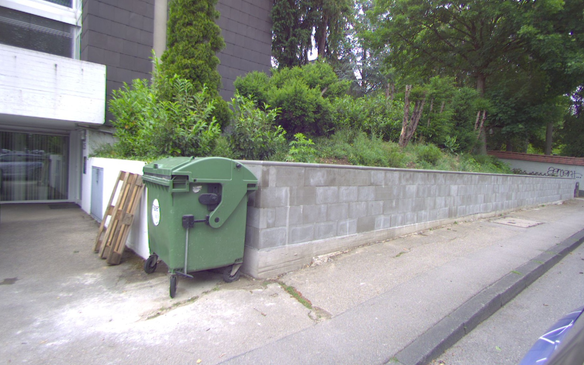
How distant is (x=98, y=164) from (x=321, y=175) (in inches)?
199

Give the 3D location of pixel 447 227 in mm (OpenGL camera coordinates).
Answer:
(3383, -940, -7243)

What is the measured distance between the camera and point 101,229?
485 cm

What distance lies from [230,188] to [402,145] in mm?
7365

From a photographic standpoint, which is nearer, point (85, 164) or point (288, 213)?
point (288, 213)

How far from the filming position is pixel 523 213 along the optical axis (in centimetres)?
1037

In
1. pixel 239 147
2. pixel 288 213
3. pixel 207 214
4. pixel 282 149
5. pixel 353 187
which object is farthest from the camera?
pixel 282 149

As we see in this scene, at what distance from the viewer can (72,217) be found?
23.6 ft

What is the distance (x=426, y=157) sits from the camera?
1019 cm

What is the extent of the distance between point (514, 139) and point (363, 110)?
17487 millimetres

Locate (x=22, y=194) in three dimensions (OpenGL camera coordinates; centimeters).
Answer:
(-749, -33, -901)

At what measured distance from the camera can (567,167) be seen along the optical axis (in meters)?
20.3

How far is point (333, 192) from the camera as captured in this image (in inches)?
194

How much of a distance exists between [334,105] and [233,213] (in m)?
5.99

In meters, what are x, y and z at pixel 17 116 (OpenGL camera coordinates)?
(-5.76, 1.34, -6.78)

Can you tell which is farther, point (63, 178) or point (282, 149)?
point (63, 178)

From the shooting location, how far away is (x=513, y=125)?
17.6 metres

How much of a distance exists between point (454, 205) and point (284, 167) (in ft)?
17.7

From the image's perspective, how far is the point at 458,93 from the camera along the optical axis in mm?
14306

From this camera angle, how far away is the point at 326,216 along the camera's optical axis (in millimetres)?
4872

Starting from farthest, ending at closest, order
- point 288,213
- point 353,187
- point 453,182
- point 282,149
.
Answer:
point 453,182, point 282,149, point 353,187, point 288,213

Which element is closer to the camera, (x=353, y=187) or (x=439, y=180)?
(x=353, y=187)

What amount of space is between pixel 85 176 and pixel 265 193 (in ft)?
20.8
